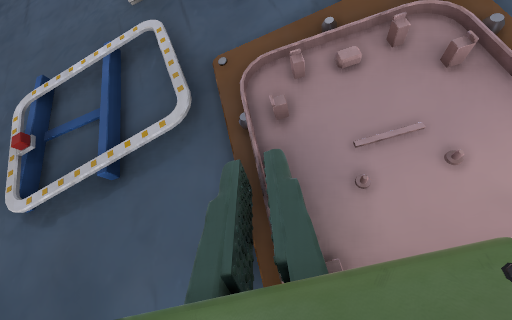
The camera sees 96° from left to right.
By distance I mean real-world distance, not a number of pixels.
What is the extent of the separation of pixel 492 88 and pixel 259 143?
0.140 m

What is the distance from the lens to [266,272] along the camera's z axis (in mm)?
140

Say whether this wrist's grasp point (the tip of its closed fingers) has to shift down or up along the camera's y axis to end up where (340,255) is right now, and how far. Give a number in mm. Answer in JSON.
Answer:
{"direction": "down", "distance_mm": 50}

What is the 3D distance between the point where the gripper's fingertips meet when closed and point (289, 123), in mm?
34

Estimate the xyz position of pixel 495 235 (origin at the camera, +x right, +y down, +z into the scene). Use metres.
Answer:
(0.110, 0.035, 0.106)

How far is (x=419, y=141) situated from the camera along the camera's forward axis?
0.430 ft

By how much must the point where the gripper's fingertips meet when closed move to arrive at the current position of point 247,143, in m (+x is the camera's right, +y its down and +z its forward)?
(-0.007, -0.011, 0.029)

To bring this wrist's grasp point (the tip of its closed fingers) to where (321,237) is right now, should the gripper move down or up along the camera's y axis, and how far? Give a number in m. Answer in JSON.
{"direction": "down", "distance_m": 0.043}

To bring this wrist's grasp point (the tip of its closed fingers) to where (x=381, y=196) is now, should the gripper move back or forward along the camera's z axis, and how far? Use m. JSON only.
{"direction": "back", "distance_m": 0.022}

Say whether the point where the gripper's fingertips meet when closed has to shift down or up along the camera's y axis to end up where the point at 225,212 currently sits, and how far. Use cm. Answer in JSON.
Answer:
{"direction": "down", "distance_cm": 2.2}

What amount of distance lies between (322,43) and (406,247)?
15.0 cm

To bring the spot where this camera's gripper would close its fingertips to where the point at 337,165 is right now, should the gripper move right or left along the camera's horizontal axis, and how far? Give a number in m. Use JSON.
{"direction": "right", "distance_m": 0.048}

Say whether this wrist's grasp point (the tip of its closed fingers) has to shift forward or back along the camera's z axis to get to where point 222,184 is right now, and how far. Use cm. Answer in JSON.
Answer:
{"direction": "back", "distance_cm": 3.6}

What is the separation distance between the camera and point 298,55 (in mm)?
159

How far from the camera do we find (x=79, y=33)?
32.4 cm

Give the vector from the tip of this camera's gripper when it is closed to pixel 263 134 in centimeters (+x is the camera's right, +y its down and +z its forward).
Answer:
(0.5, -1.6, 1.1)

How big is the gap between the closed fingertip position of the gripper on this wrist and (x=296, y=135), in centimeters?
3.0

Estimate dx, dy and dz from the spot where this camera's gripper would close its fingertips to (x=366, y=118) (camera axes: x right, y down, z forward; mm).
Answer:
(69, -25, -2)

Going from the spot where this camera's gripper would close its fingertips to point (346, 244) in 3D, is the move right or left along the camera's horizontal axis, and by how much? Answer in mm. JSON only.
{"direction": "right", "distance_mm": 46}

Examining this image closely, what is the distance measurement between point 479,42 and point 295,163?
141 millimetres
